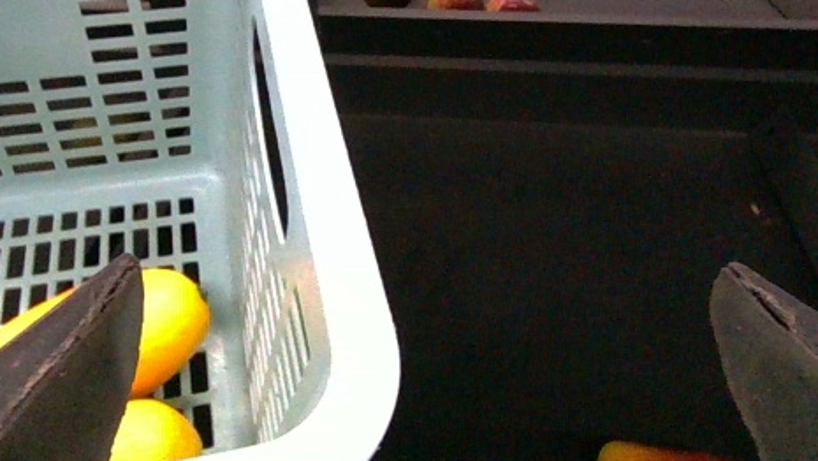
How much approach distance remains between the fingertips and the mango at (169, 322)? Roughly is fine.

About 16 centimeters, forward only.

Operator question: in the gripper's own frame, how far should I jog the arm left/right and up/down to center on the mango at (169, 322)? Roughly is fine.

Move 10 centimeters to the left and 17 centimeters down.

